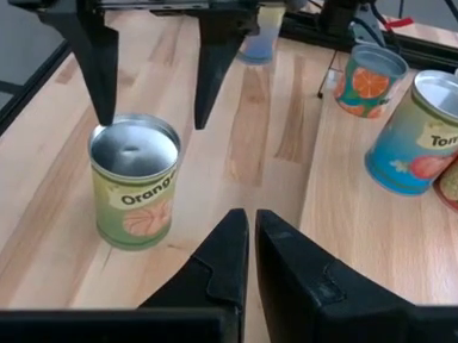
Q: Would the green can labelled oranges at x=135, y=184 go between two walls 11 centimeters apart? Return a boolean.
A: True
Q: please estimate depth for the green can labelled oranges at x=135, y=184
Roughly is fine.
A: 11 inches.
